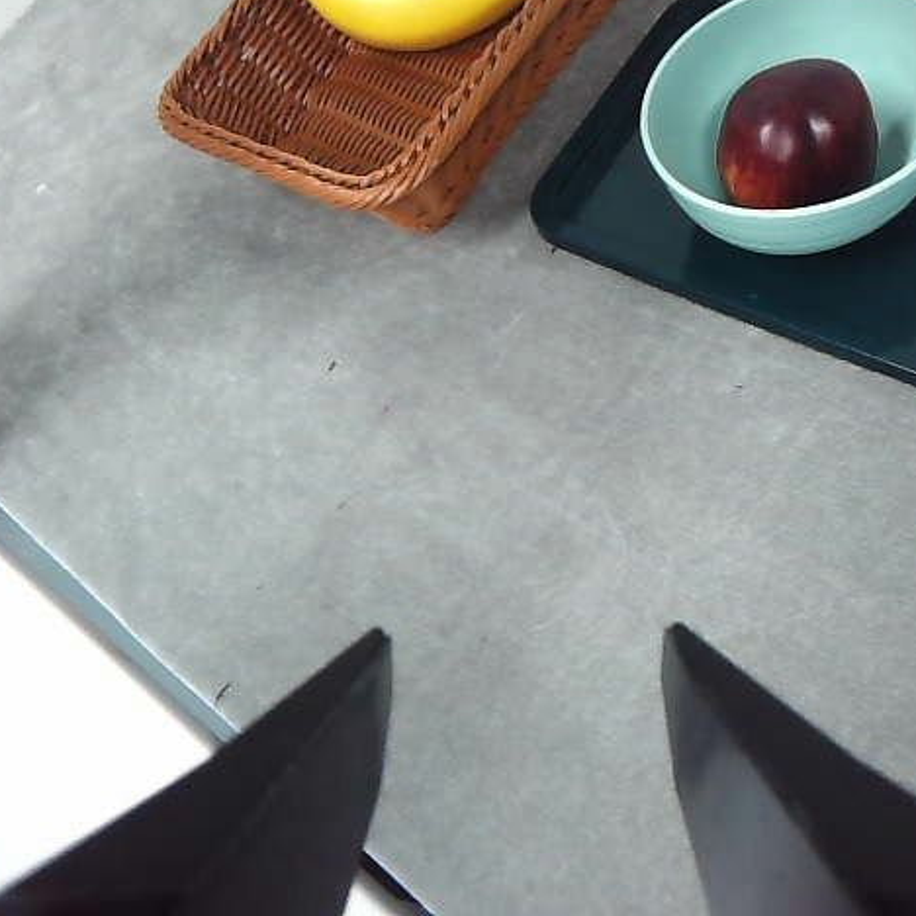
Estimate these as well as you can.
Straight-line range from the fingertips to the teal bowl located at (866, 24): 33.5 centimetres.
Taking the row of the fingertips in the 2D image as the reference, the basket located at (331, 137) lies above it.
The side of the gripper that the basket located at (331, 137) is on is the left.
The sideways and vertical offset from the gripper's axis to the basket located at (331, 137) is 10.6 centimetres left and 5.3 centimetres up.
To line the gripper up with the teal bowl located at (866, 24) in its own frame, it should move 13.7 centimetres right and 10.0 centimetres up.
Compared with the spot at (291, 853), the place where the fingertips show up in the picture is higher.
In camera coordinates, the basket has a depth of 49.3 centimetres.
